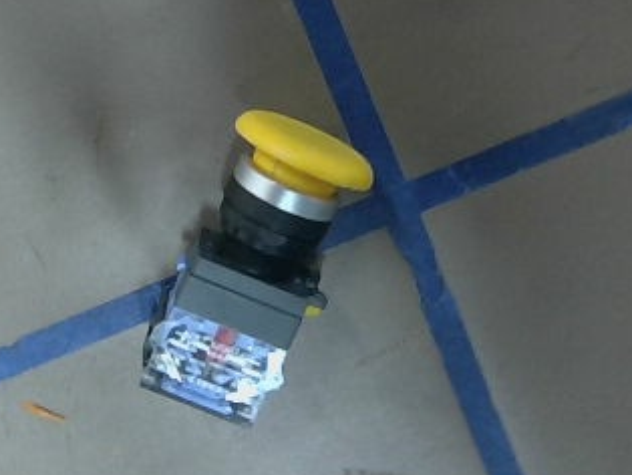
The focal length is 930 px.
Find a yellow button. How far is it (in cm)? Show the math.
Location: (298, 155)
Edges: (237, 125), (364, 188)
Size in pixels = sqrt((364 - 237)^2 + (188 - 125)^2) = 142 px
True size ≈ 3.6 cm
Depth = focal length * true size / size in pixels = 930 * 3.6 / 142 = 23.6 cm
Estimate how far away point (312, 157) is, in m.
0.231
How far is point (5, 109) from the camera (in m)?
0.258
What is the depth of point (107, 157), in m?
0.262
